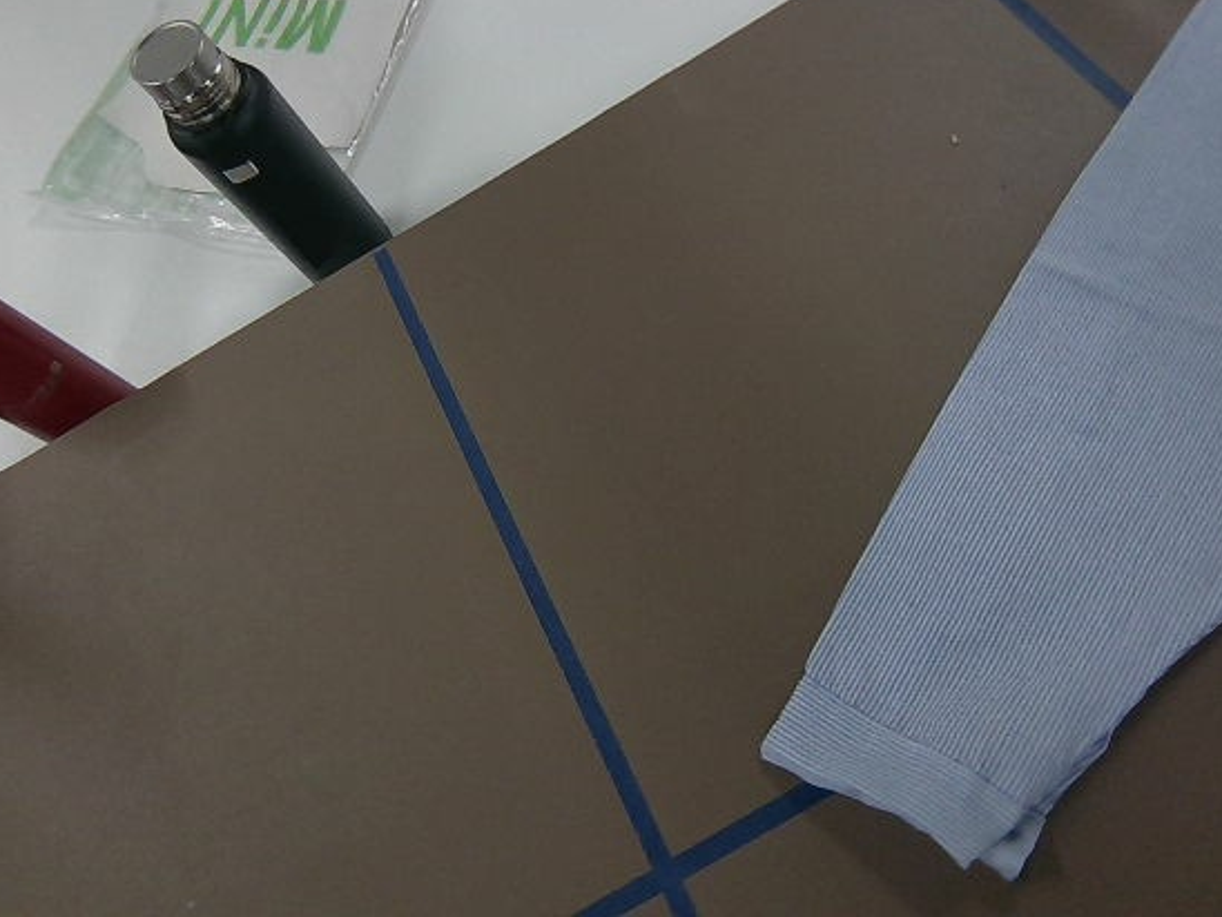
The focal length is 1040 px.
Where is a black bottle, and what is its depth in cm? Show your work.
Location: (228, 119)
Edges: (213, 182), (296, 114)
Span in the image = sqrt((296 - 213)^2 + (182 - 114)^2) = 107 px
Real span: about 6.6 cm
Depth = focal length * real span / span in the image = 1040 * 6.6 / 107 = 64.1 cm
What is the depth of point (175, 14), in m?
0.962
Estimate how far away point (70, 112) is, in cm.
94.9
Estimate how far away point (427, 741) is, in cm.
51.3
